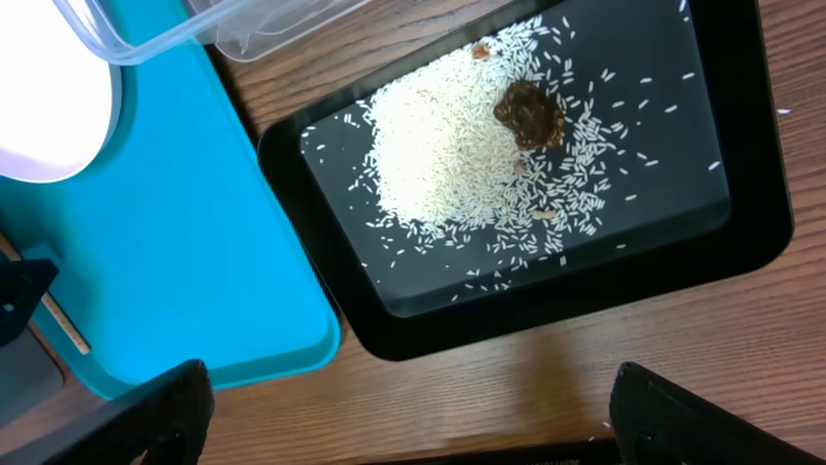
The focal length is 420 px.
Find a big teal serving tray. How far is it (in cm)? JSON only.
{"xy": [185, 284], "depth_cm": 36.5}
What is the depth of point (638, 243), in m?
0.280
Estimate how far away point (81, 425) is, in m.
0.064
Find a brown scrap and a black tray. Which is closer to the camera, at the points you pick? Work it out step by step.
Brown scrap: pixel (529, 114), depth ~ 23.9 cm
Black tray: pixel (701, 240), depth ~ 27.0 cm
Comparison: 23.9 < 27.0
Answer: brown scrap
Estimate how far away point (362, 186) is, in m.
0.297
